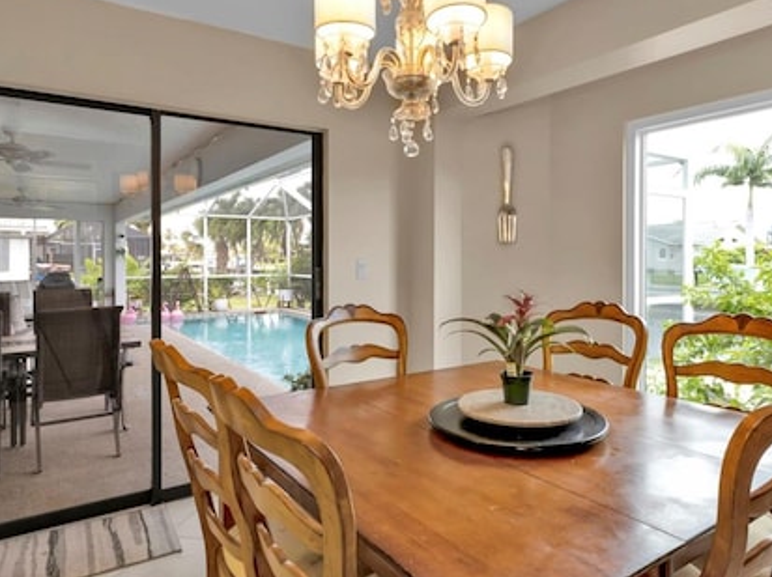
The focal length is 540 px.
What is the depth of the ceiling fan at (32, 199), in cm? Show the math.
Opposite edges: (14, 193), (53, 207)
True size ≈ 20.0 cm
Size in the image = √((53 - 14)² + (207 - 193)²) = 41 px
Depth = focal length · true size / size in the image = 540 · 20.0 / 41 = 263.4 cm
